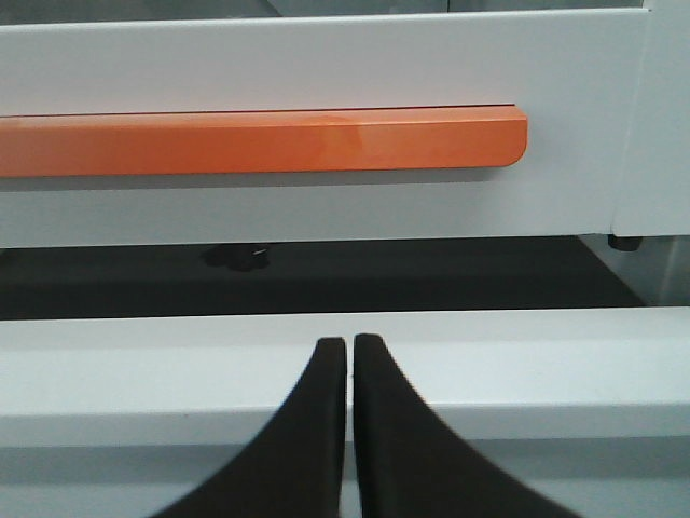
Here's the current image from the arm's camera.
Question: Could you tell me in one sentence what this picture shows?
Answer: A close view of a pale grey-white cabinet or machine front with a long orange bar across it, a dark opening below that, and a white ledge in front, with the gripper's two dark fingers reaching in from the bottom.

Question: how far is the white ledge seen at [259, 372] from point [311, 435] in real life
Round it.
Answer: I'd say 17 centimetres.

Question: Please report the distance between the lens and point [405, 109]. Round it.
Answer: Maybe 24 centimetres.

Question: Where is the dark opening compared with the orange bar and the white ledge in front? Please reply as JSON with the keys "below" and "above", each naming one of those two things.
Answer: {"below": "orange bar", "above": "white ledge"}

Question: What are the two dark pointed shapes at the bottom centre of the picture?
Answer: The gripper's fingers

